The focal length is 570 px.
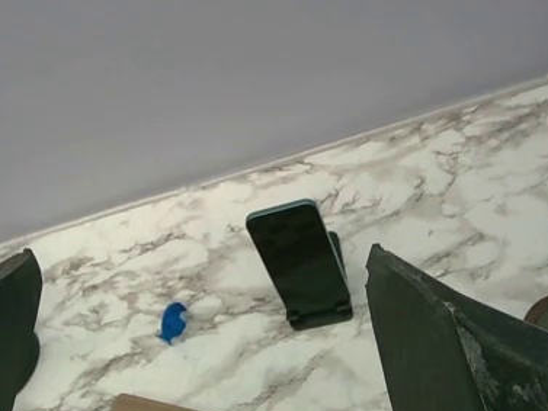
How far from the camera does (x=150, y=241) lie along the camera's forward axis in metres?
0.78

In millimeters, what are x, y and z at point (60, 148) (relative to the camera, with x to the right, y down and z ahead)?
(-288, -76, 745)

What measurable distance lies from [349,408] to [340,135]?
0.36 m

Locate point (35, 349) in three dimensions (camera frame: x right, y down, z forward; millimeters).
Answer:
(-314, 190, 731)

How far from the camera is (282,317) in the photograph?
65.1 cm

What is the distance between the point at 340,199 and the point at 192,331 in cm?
24.3

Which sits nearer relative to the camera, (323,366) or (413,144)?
(323,366)

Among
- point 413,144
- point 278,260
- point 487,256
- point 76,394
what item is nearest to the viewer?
point 278,260

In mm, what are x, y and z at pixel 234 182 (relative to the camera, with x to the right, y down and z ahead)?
(-56, -33, 797)

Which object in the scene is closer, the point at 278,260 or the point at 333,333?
the point at 278,260

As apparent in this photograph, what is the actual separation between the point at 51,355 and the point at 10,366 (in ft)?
2.14

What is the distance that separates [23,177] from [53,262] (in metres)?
0.13

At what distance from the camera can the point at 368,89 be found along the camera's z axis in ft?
2.38

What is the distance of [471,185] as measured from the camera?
67.7cm

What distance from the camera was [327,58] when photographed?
682 millimetres

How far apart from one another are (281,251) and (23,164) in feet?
1.35

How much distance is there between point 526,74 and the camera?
73.8 centimetres

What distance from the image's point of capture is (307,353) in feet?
2.02

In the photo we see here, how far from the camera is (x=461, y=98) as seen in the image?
0.76 m

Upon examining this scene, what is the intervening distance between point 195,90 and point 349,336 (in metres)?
0.34

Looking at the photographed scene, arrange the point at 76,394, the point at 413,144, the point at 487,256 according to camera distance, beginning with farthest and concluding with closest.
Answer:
the point at 413,144, the point at 76,394, the point at 487,256

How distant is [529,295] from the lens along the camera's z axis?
1.909ft

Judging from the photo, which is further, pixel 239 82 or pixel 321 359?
pixel 239 82
